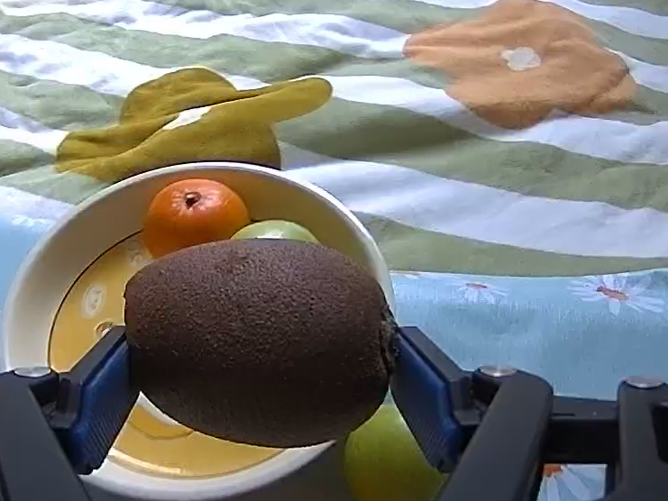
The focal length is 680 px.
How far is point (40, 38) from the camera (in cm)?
93.3
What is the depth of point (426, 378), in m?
0.109
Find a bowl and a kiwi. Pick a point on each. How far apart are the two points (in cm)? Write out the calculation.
Bowl: pixel (158, 461), depth ~ 29.8 cm
Kiwi: pixel (262, 343), depth ~ 12.2 cm
Offset across the image ~ 11.4 cm
Depth offset = 29.8 - 12.2 = 17.6 cm
Straight-line distance = sqrt(offset across the image**2 + depth offset**2) = sqrt(11.4**2 + 17.6**2) = 21.0 cm
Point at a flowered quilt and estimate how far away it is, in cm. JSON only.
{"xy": [523, 83], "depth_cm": 74.0}
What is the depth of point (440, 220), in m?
0.626
